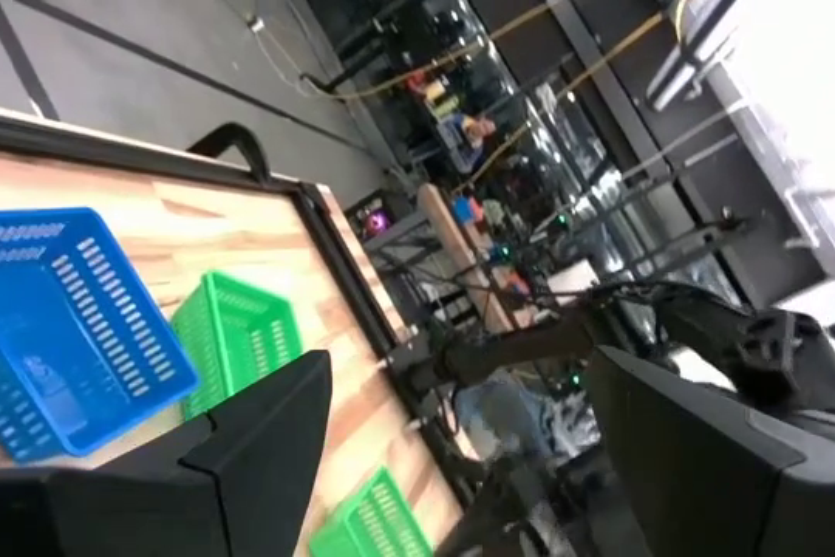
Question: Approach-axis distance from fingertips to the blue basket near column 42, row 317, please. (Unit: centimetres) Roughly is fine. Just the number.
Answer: 22

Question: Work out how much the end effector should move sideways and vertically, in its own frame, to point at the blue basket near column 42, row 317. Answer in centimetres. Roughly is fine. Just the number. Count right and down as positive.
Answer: -27, 8

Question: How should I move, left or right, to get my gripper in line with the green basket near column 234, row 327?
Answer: left

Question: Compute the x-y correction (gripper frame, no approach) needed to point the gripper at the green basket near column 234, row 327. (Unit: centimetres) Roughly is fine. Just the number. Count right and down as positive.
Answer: -19, 16

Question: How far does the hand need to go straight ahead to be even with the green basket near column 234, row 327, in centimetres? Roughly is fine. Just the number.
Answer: 36

